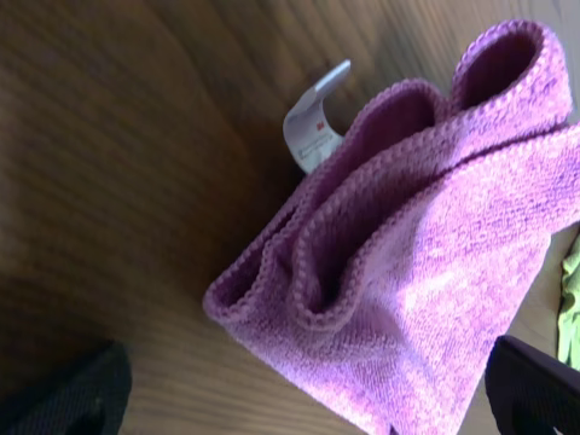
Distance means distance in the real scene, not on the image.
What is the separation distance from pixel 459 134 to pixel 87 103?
9.0 centimetres

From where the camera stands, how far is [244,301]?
0.100m

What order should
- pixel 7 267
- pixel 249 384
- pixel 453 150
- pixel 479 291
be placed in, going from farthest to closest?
pixel 479 291 > pixel 249 384 > pixel 453 150 > pixel 7 267

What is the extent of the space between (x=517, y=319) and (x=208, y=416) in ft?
1.027

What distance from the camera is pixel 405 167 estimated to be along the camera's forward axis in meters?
0.102

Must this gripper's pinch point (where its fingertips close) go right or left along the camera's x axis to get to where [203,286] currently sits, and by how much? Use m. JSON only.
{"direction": "left", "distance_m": 0.027}

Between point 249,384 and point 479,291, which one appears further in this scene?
point 479,291

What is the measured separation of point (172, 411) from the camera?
11.2 centimetres

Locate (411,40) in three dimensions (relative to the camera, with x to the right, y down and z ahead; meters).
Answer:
(0.054, -0.079, 0.173)

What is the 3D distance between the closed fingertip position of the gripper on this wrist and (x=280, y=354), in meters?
0.019

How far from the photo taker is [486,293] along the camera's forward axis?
6.78 inches

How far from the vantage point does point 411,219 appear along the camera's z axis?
0.360 feet

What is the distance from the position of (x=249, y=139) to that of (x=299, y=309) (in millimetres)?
56

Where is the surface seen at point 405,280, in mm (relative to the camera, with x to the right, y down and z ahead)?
(41, 23, 139)

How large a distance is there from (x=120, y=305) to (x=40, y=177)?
1.39 inches

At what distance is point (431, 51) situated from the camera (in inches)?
7.33

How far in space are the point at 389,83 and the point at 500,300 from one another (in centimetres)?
11.1

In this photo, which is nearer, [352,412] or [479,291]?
[352,412]

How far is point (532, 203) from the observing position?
0.416 feet

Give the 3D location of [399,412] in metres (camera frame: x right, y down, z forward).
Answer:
(0.040, 0.072, 0.143)

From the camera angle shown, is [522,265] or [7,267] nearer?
[7,267]

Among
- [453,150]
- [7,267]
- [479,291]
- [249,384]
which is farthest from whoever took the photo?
[479,291]

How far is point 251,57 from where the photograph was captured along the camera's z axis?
11.6 cm

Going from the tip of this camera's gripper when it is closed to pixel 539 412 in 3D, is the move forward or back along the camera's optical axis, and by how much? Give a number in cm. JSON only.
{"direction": "back", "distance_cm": 2.1}

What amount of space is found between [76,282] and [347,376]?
0.084 m

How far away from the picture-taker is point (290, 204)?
0.390 feet

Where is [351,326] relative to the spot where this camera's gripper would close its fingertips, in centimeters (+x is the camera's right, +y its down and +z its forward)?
(1.6, -0.3, 1.7)
